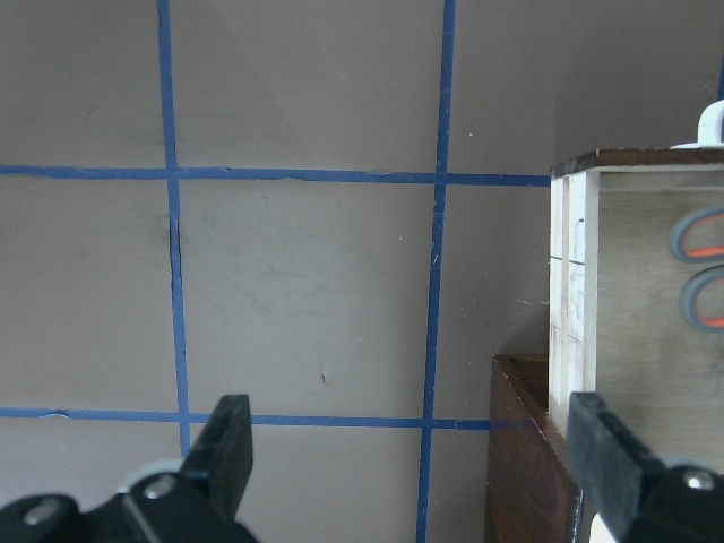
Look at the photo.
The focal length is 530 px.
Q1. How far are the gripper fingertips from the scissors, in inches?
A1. 12.0

